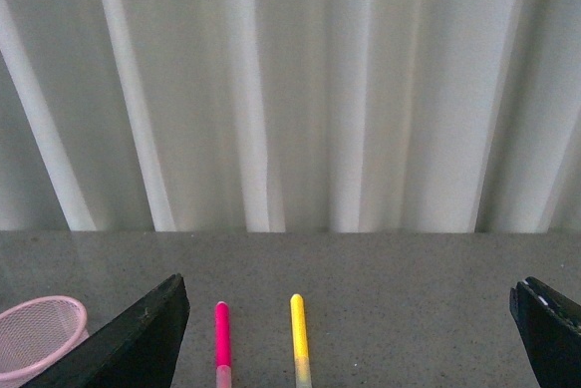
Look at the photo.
- Which horizontal and vertical shift centers the end effector on the yellow marker at pixel x=298, y=326? Reply in plain English.
- Depth aside, aligning with the yellow marker at pixel x=298, y=326 needs a move of 24 mm left and 290 mm down.
- How far is the pink pen at pixel x=223, y=338 laterally from where the fingertips are? Reply in plain English.
- The lateral shift required before the jaws line up with the pink pen at pixel x=223, y=338 is 108 mm left.
- I want to know how far the pink pen at pixel x=223, y=338 is from the camera. Reply in plain English.
- The camera's distance to the pink pen at pixel x=223, y=338 comes out to 449 mm.
- Depth of the yellow marker at pixel x=298, y=326 from the viewer? Reply in plain English.
- The distance from the camera to the yellow marker at pixel x=298, y=326 is 462 mm.
- wrist camera: gripper needs up or down to point at the pink pen at pixel x=223, y=338? Reply in plain English.
- In this camera frame, the fingers aim at the pink pen at pixel x=223, y=338 once they move down.
